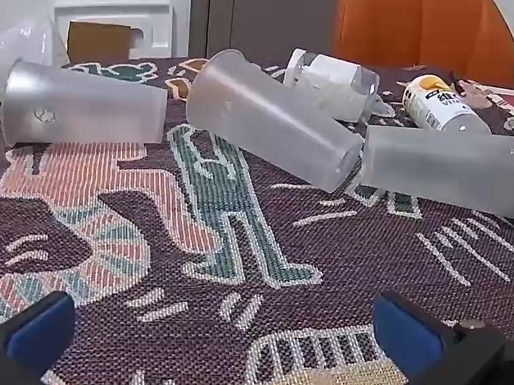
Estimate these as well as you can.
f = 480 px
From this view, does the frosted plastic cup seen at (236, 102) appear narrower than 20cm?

yes

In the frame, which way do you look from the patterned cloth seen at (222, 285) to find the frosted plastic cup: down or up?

up

